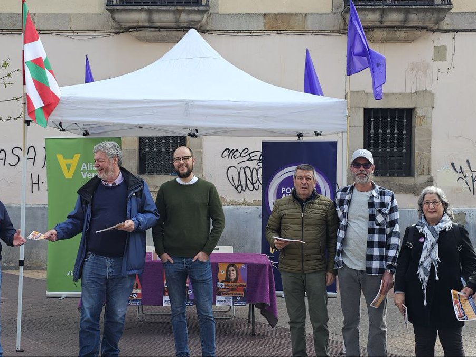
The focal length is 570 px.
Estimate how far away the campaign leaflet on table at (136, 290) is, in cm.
572.7
